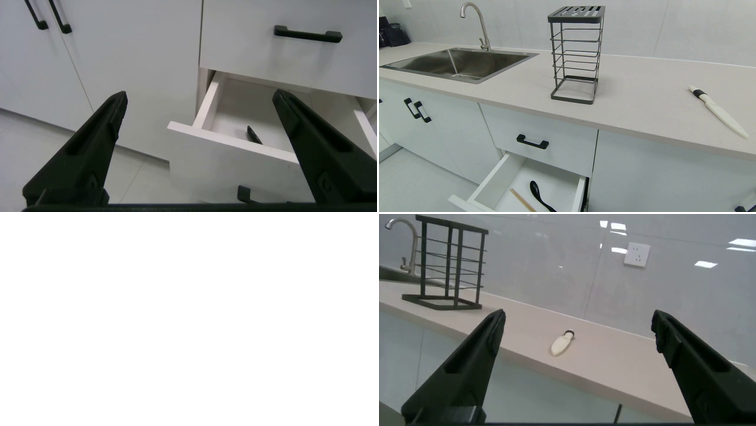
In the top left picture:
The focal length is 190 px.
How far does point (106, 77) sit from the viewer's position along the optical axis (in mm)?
557

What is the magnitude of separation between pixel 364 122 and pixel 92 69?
0.66m

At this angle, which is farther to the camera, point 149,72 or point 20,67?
point 20,67

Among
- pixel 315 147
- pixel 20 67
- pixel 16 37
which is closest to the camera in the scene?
pixel 315 147

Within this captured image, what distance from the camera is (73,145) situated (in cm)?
8.3

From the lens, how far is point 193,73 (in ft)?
1.51

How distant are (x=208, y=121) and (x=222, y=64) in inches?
5.22

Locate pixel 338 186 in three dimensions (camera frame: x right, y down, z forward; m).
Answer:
(0.059, 0.030, 0.074)

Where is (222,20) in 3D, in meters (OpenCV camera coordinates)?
(0.071, -0.170, 0.370)

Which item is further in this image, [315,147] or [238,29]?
[238,29]

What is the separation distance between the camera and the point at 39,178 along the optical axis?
68 mm

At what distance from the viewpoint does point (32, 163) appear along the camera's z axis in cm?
81.1

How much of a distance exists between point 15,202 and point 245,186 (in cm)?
84.0

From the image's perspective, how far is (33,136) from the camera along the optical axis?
89.2 centimetres

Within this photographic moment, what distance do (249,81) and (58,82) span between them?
0.64 meters

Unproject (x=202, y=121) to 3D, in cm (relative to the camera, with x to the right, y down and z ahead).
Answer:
(3.3, 2.5, 38.0)

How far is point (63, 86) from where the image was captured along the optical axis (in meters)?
0.64

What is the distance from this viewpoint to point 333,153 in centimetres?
7.8

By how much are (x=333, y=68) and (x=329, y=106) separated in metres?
0.19

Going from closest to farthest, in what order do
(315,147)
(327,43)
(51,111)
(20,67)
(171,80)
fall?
(315,147), (327,43), (171,80), (20,67), (51,111)

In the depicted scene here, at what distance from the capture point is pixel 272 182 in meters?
0.32

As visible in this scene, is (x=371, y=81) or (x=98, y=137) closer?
(x=98, y=137)

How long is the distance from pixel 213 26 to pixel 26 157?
934 mm
